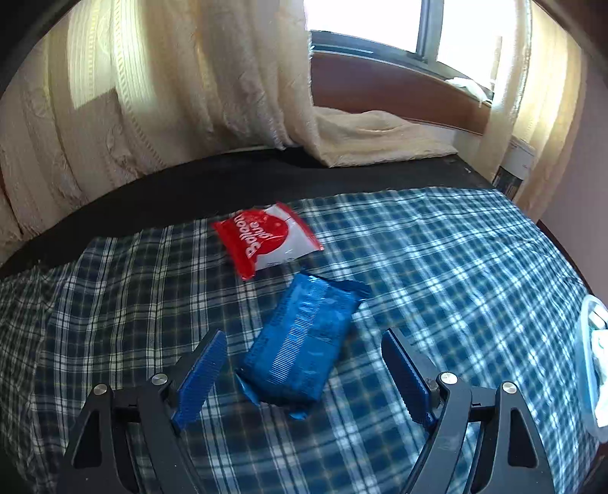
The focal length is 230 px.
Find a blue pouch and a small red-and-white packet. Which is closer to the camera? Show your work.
Blue pouch: pixel (285, 368), depth ≈ 11.5 cm
Small red-and-white packet: pixel (260, 239), depth ≈ 17.1 cm
Depths: 11.5 < 17.1
Answer: blue pouch
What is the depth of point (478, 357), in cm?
13.6
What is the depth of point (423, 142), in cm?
35.7
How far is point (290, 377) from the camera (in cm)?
11.2
